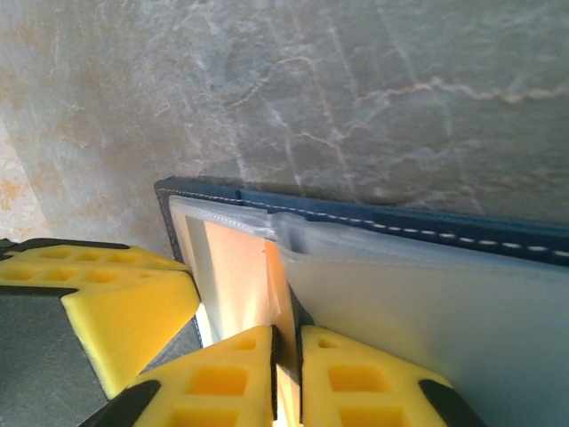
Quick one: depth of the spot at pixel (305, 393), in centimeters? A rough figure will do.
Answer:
6cm
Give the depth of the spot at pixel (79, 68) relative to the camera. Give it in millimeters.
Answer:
160mm
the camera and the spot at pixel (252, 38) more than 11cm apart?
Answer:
No
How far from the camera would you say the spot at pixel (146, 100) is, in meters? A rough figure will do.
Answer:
0.12m
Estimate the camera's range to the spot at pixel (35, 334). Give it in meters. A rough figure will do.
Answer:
0.10m
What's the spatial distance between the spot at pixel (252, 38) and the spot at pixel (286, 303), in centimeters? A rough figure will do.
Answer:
6cm
